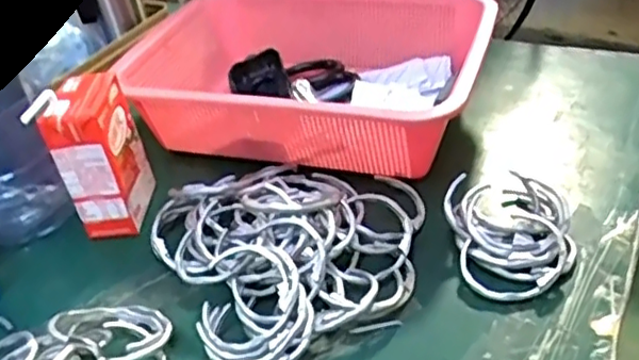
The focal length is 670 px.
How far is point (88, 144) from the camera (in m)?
0.477
